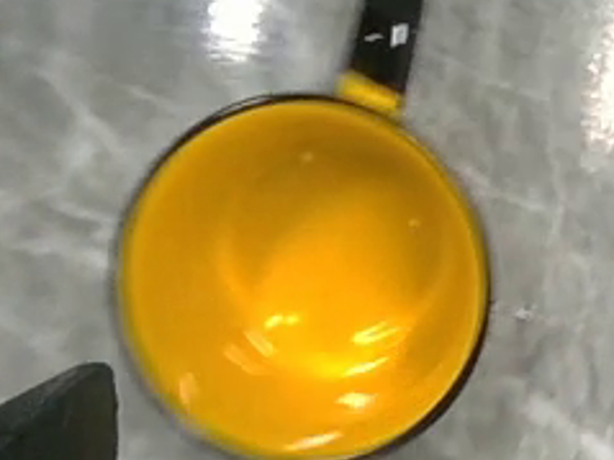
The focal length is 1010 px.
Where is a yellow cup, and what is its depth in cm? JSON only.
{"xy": [301, 255], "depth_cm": 31.6}
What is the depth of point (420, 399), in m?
0.24
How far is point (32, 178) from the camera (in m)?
0.32
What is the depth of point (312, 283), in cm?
31.6
